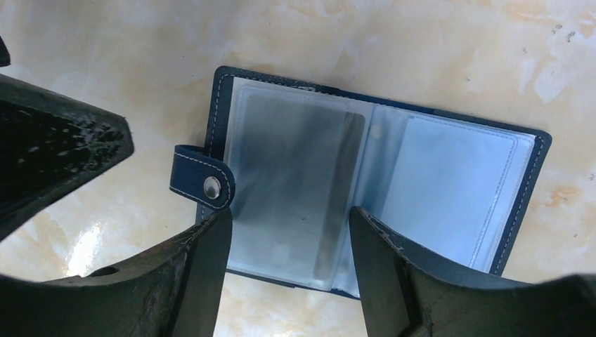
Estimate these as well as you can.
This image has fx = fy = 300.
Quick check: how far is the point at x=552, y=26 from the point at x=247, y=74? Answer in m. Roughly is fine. Looks like 0.14m.
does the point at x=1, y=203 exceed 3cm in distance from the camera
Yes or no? yes
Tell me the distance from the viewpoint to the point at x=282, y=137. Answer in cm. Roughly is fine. Estimated at 15cm.
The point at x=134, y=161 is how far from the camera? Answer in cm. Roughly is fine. I'd estimate 15cm.
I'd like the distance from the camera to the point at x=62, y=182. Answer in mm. Roughly 73mm from the viewpoint.
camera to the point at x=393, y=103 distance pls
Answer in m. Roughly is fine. 0.14m.
